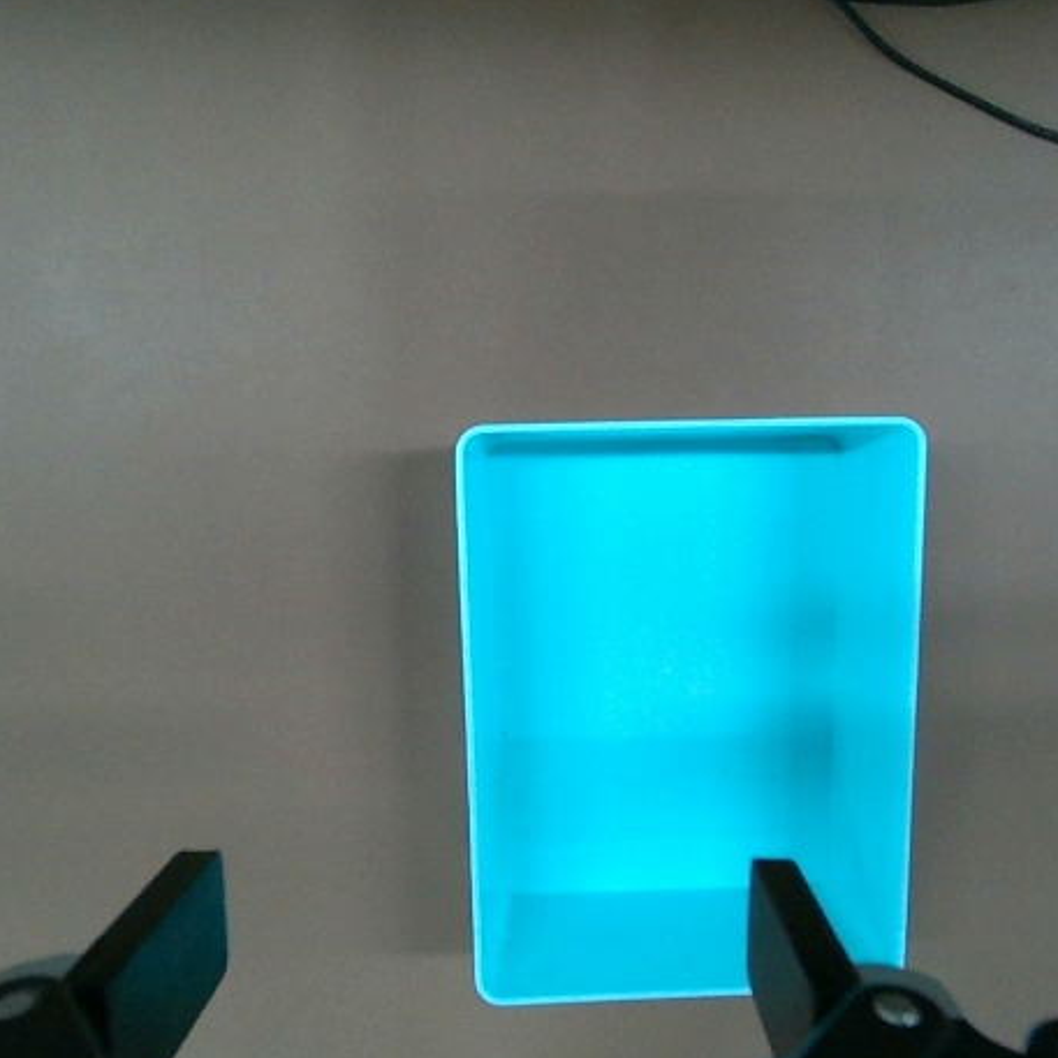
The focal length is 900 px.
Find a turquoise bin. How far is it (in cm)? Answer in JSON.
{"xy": [691, 593], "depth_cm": 55.7}
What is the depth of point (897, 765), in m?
0.487
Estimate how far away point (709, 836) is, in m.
0.577
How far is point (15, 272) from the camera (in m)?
0.529
